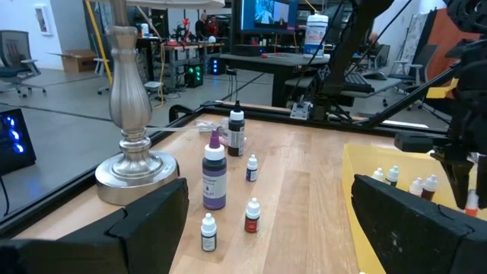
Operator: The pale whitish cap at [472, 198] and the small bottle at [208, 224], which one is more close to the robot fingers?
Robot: The small bottle.
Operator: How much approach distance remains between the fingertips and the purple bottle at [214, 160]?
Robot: About 205 mm.
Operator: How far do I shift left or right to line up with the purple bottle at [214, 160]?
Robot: 53 mm to the left.
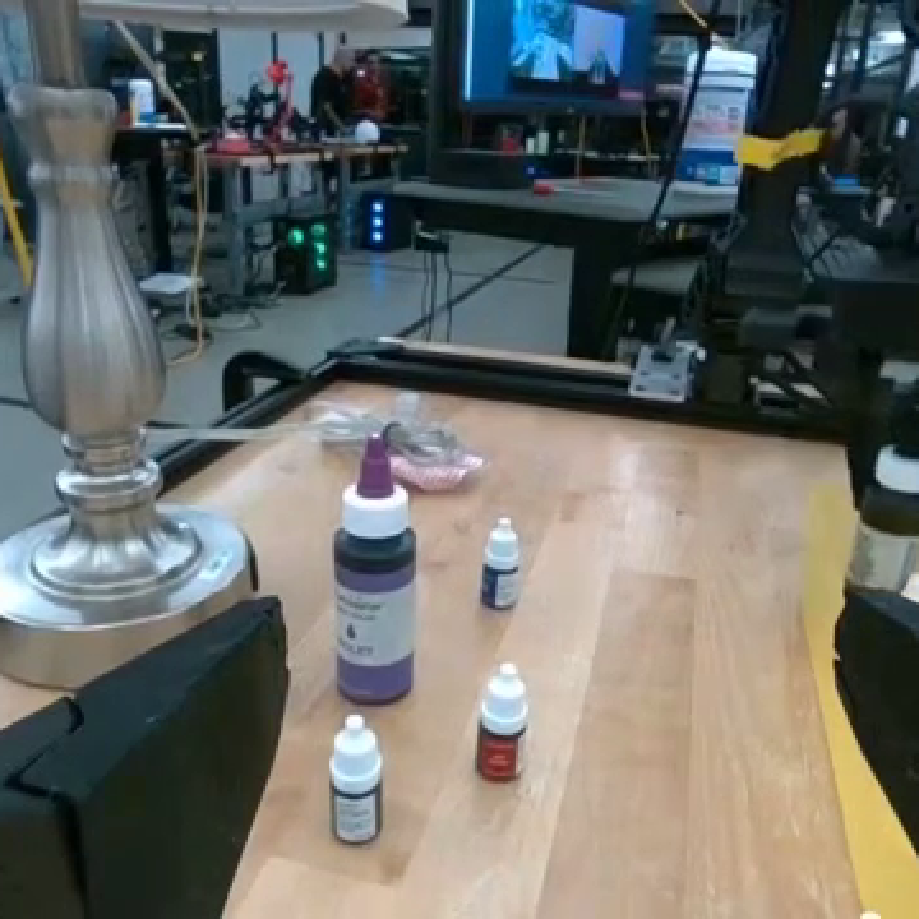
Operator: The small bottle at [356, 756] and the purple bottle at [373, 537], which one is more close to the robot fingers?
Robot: The small bottle.
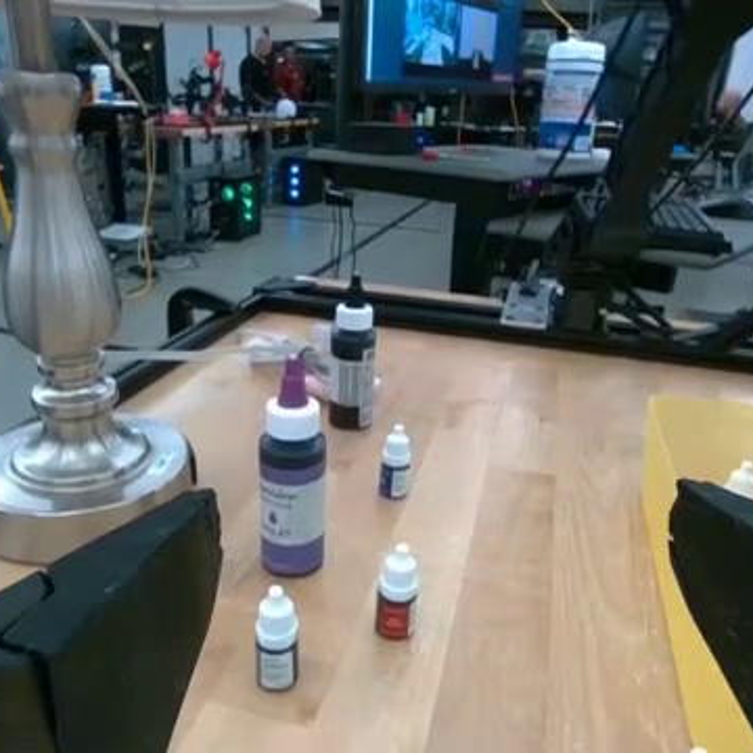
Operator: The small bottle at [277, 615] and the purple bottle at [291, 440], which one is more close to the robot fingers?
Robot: The small bottle.
